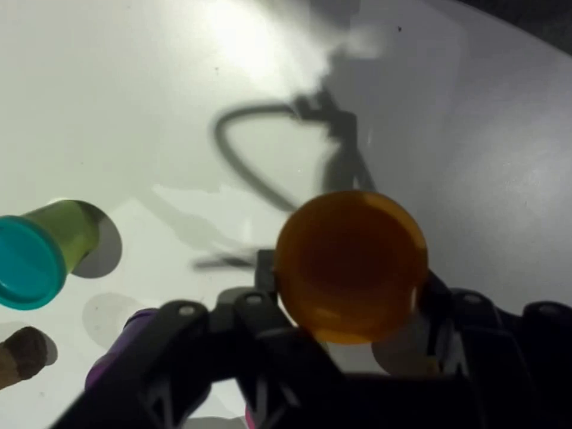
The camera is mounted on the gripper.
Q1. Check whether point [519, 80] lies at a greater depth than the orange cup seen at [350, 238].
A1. yes

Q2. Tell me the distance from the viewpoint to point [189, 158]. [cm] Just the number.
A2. 24.4

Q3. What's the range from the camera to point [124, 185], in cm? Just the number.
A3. 25.3

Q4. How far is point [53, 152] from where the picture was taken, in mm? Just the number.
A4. 250

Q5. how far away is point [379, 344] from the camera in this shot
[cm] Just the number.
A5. 27.2

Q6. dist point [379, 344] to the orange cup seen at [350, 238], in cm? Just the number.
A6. 15.0

